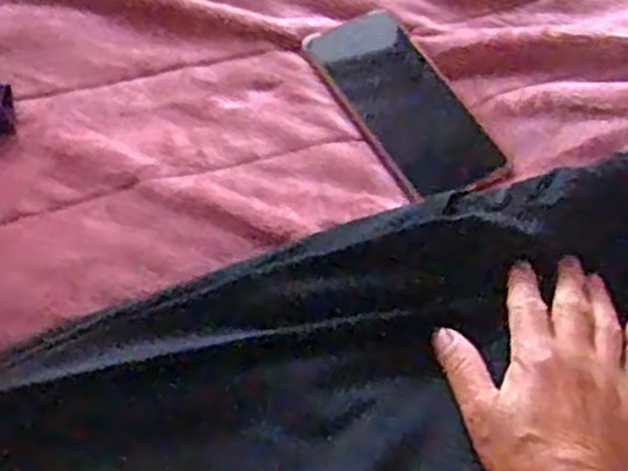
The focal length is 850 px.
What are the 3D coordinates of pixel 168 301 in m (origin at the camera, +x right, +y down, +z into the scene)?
(-0.087, 0.040, 0.503)

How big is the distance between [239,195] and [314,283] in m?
0.085

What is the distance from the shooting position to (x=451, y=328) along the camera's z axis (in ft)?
1.709

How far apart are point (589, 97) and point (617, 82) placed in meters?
0.027

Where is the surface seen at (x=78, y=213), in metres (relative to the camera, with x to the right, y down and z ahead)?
(-0.152, -0.014, 0.541)

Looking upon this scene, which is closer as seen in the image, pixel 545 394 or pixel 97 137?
pixel 545 394

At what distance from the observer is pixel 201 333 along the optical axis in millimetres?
498

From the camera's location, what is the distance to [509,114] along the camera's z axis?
0.618 meters

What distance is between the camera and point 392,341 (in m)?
0.516

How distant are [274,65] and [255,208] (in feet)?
0.434

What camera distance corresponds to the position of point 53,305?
0.503 metres

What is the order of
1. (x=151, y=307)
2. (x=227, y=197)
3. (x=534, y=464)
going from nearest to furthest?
1. (x=534, y=464)
2. (x=151, y=307)
3. (x=227, y=197)

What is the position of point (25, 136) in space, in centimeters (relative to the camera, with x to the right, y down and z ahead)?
(-19.7, -6.8, 56.9)

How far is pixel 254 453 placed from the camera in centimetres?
49.5

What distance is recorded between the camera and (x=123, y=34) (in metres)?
0.631

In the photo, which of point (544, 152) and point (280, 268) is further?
point (544, 152)

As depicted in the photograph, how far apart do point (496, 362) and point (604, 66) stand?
10.39 inches

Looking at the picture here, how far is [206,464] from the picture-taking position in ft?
1.605

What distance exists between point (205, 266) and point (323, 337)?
86 millimetres

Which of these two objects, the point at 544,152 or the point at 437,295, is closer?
the point at 437,295

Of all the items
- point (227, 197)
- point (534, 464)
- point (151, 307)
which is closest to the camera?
point (534, 464)

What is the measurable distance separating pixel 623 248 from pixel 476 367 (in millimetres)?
133

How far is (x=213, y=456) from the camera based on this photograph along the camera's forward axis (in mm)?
491
